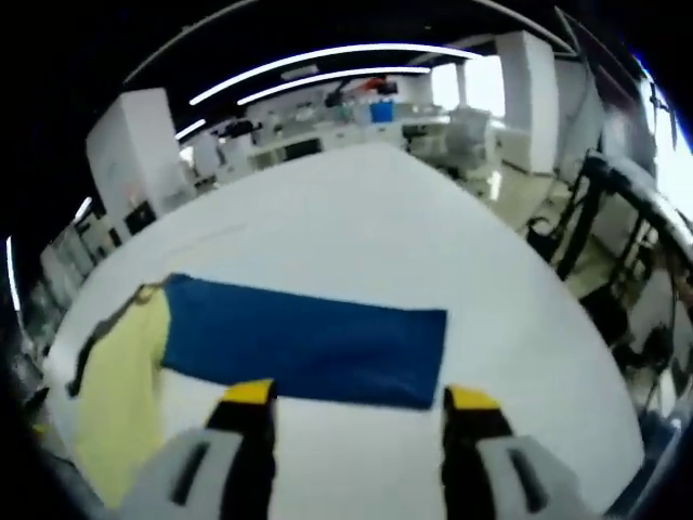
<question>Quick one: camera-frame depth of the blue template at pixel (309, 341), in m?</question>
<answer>0.193 meters</answer>
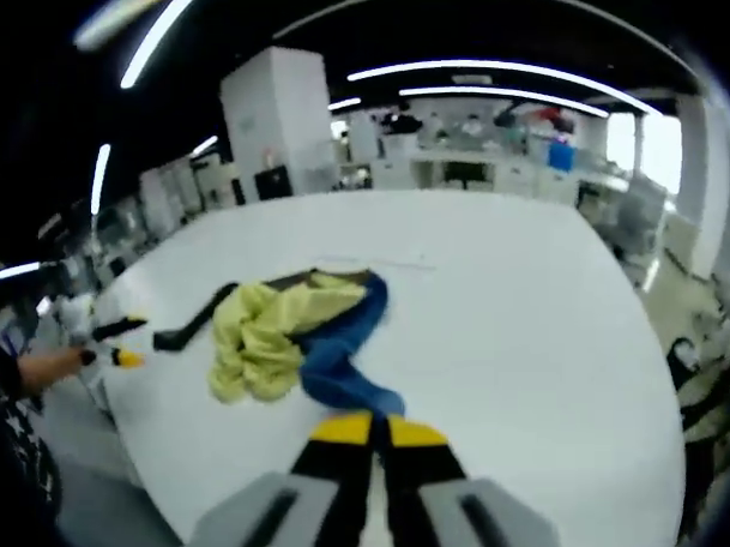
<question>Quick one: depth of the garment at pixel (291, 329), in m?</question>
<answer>0.315 meters</answer>
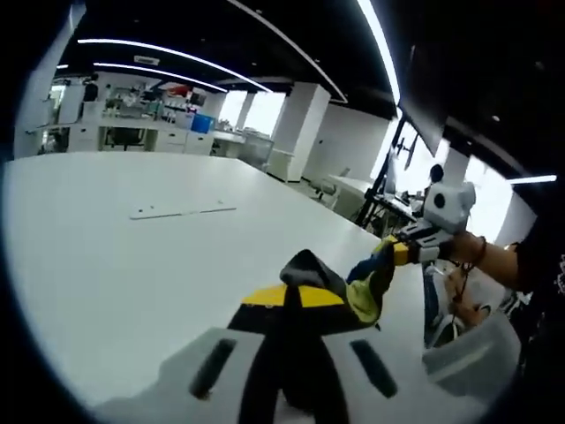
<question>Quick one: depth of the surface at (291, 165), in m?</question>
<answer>4.521 meters</answer>
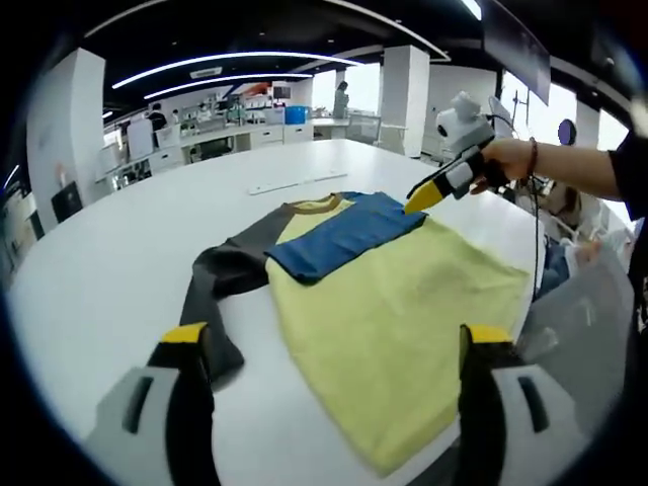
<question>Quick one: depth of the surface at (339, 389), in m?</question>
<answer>0.156 meters</answer>
